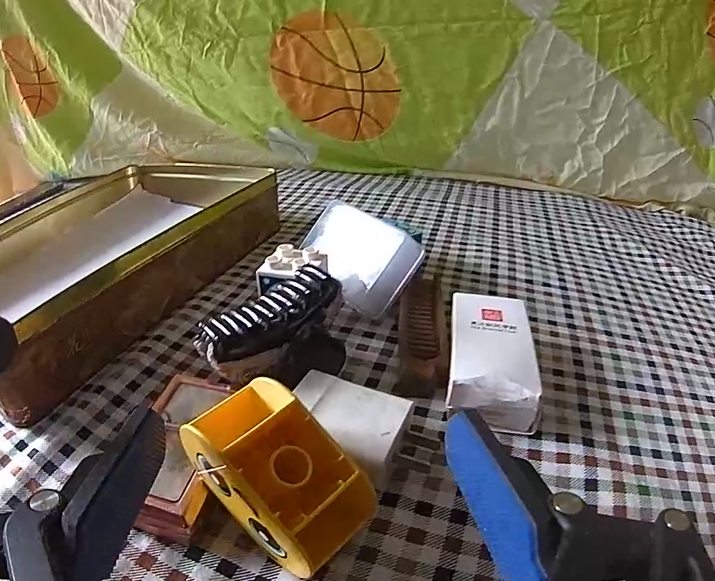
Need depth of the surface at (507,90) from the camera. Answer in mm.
420 millimeters
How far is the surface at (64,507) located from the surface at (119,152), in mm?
633 millimeters
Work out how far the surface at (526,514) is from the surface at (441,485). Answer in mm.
86 millimeters
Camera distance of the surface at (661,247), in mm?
355 millimeters
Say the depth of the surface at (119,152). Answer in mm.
552 millimeters
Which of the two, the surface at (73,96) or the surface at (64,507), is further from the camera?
the surface at (73,96)
